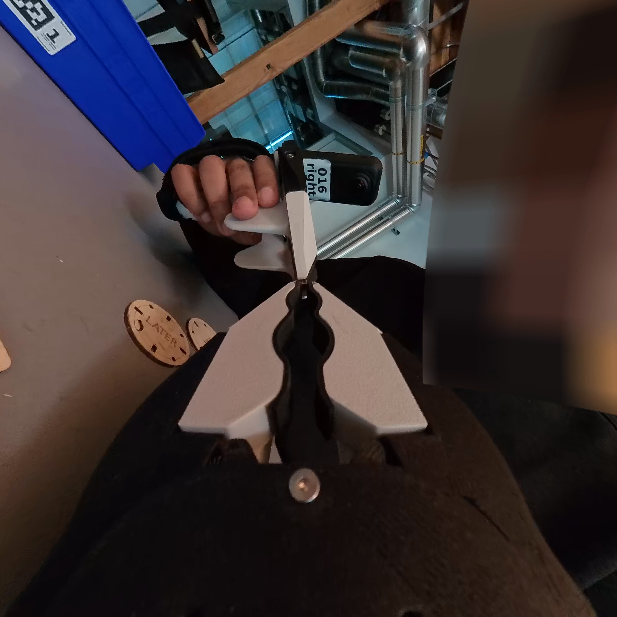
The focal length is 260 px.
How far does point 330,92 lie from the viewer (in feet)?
10.78

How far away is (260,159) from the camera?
21.6cm

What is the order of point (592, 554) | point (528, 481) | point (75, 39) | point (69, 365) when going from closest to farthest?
point (69, 365) < point (592, 554) < point (528, 481) < point (75, 39)

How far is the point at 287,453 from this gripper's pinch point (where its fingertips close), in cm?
17.2

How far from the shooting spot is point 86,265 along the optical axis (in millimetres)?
154

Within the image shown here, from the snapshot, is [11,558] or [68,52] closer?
[11,558]

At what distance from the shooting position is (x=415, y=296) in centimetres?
34.3

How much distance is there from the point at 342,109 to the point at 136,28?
174.75 inches

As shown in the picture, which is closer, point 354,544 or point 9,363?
point 354,544

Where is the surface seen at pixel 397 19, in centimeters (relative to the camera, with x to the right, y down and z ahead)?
(85.1, -276.4, 247.8)

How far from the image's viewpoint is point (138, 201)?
28.6 centimetres

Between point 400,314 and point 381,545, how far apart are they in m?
0.31

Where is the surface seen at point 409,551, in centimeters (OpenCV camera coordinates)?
(1.6, 4.0, 4.2)

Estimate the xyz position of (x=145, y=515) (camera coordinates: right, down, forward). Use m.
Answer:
(-0.029, 0.037, 0.046)

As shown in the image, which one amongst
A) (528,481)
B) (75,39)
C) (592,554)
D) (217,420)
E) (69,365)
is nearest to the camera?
(217,420)

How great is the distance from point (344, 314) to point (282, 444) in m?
0.19

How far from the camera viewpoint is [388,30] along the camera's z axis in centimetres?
206.9

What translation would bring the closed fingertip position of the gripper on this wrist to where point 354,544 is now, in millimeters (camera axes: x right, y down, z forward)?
(8, 53, -110)

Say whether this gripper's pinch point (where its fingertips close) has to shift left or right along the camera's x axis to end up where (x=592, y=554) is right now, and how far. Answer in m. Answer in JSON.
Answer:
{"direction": "right", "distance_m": 0.193}

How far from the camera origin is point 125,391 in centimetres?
12.8

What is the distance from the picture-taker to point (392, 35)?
6.686 ft

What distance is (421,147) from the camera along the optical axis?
8.273 ft

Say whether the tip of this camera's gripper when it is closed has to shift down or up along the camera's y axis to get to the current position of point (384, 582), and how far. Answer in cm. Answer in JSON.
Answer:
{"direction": "down", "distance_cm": 5.6}

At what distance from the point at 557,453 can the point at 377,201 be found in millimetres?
3524

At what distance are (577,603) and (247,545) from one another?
2.06 inches

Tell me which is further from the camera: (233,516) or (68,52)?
(68,52)

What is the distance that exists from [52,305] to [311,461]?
0.21m
